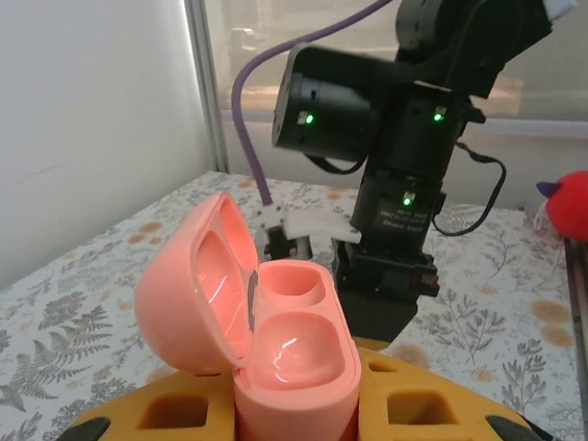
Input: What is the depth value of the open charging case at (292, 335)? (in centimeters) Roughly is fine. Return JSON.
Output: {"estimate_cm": 8}
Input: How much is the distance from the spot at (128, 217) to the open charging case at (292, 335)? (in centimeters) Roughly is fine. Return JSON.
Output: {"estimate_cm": 80}
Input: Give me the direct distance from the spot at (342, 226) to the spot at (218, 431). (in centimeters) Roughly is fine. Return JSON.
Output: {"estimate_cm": 24}
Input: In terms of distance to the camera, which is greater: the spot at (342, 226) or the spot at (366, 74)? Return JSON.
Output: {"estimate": "spot at (342, 226)"}
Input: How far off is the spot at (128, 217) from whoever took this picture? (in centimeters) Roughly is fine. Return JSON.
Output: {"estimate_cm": 81}
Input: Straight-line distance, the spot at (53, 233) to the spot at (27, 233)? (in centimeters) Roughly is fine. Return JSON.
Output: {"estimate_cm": 4}
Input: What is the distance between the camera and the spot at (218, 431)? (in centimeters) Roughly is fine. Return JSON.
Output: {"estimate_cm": 6}
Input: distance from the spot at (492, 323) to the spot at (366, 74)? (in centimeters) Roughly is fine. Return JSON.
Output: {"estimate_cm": 33}
